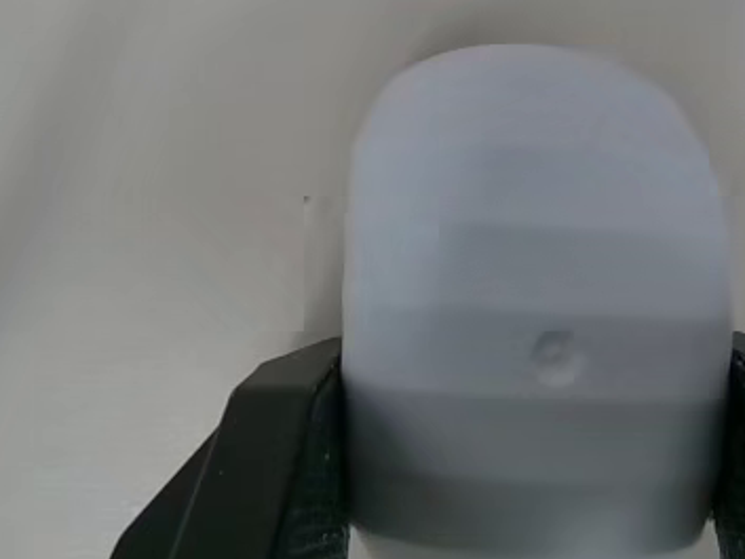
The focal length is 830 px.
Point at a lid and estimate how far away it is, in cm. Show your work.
Position in the image: (539, 448)
Opposite edges: (342, 337), (731, 337)
Span in pixels = 731 − 342 = 389 px
Physical span ≈ 3.9 cm
Depth = focal length × physical span ÷ span in pixels = 830 × 3.9 ÷ 389 = 8.3 cm
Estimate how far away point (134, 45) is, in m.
0.101
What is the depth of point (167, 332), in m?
0.103
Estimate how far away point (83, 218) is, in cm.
10.2
